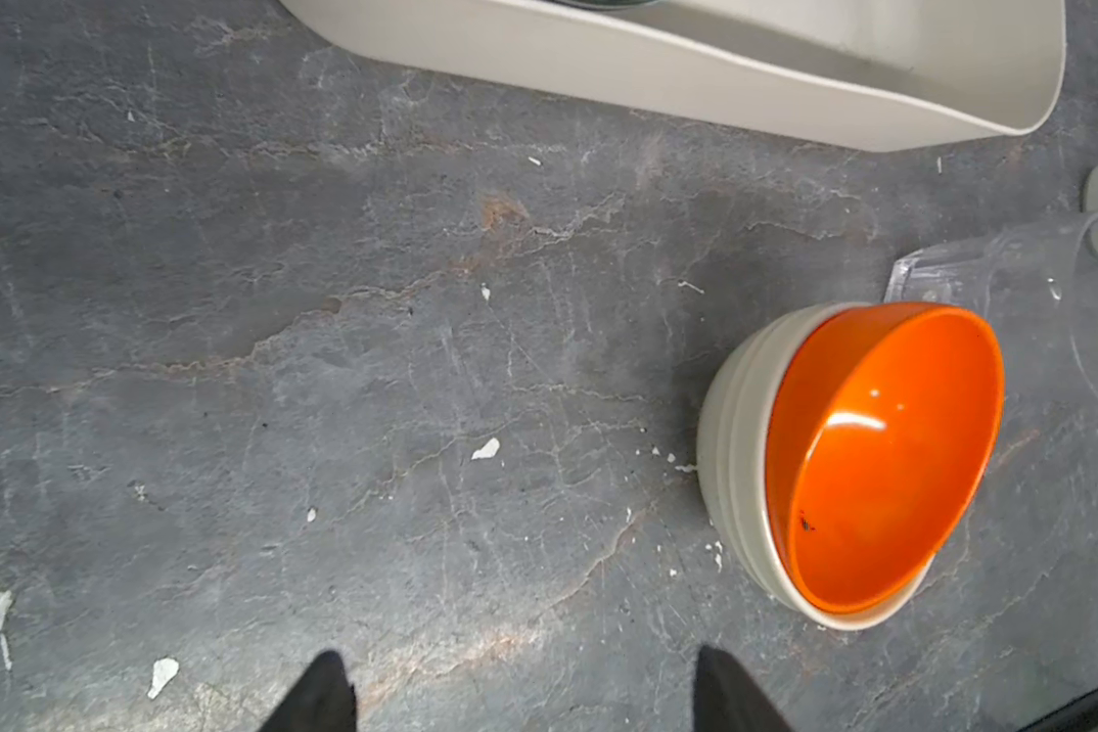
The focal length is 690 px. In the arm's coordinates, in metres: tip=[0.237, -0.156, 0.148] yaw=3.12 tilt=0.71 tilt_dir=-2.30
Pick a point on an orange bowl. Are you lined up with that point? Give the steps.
Orange bowl: pixel (891, 391)
Going straight down, the gripper lands at: (294, 484)
Offset right in the picture ≈ 0.218 m
Offset up in the picture ≈ 0.023 m
Picture right, in the arm's axes = (cos(yaw), sin(yaw)) = (cos(3.12), sin(3.12)) = (-1.000, 0.022)
Picture up, in the arm's axes = (-sin(yaw), cos(yaw)) = (-0.022, -1.000)
Move = offset right * picture right + offset up * picture up = 0.218 * (-1.000, 0.022) + 0.023 * (-0.022, -1.000) = (-0.219, -0.018) m
Goal = tip + move = (0.237, -0.156) + (-0.219, -0.018) = (0.018, -0.174) m
Length of the move = sqrt((-0.219)^2 + (-0.018)^2) = 0.220 m
Lined up (within 0.02 m)? 0.220 >= 0.02, so no
